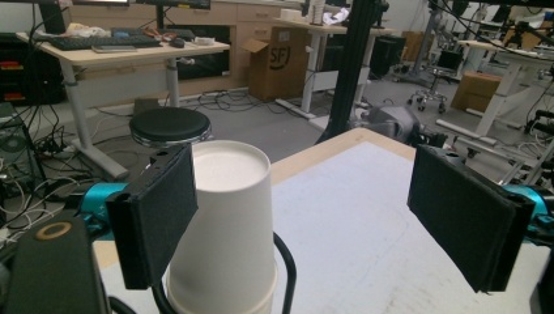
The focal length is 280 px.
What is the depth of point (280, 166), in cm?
55.7
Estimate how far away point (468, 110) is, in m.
3.02
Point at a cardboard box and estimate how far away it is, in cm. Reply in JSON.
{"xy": [280, 55], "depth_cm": 252.1}
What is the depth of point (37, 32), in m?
1.27
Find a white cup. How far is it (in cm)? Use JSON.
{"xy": [222, 276], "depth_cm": 16.2}
